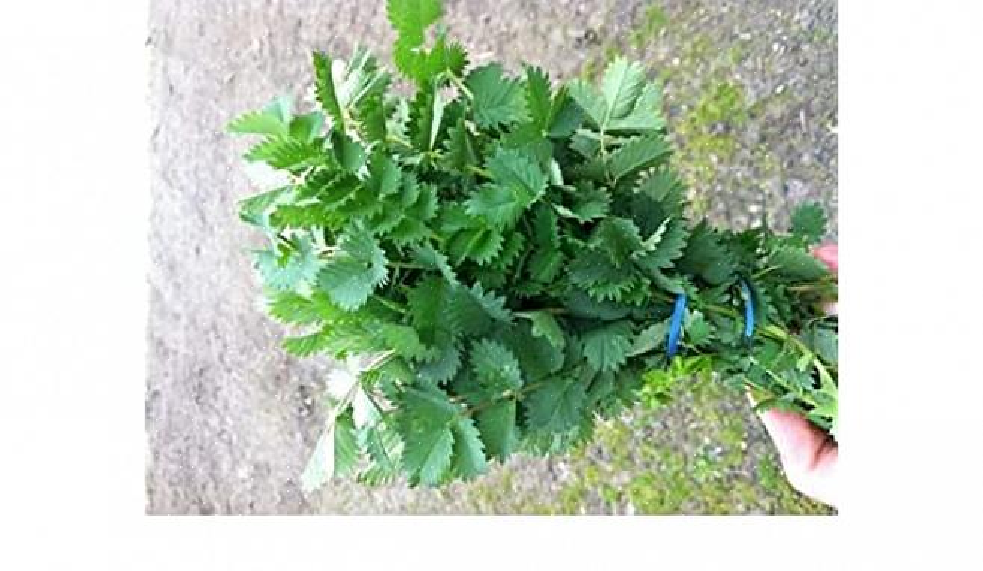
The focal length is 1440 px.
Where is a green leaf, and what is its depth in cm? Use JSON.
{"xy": [427, 435], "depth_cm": 65.4}
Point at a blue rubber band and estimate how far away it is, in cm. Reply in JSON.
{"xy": [675, 325], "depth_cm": 70.4}
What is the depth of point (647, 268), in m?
0.687
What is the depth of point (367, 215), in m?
0.646
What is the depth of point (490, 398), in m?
0.674
